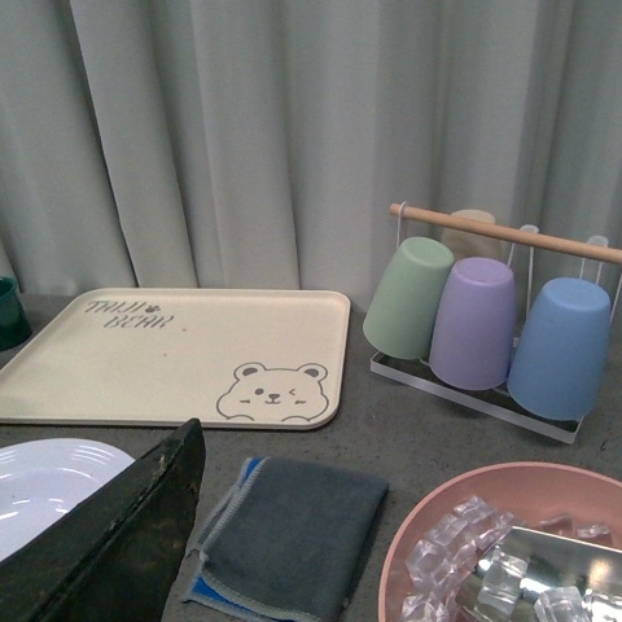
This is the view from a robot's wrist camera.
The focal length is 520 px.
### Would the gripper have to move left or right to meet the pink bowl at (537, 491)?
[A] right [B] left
[A] right

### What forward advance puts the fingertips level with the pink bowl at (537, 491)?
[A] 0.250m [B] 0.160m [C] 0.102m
[B] 0.160m

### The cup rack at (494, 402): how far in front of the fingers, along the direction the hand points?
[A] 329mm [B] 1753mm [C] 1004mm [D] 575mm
[A] 329mm

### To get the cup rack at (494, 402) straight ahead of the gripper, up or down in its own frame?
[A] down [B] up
[A] down

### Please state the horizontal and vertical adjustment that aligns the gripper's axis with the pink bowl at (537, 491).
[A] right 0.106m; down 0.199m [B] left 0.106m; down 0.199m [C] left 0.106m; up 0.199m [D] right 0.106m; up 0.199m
[A] right 0.106m; down 0.199m

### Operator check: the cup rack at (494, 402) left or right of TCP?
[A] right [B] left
[A] right

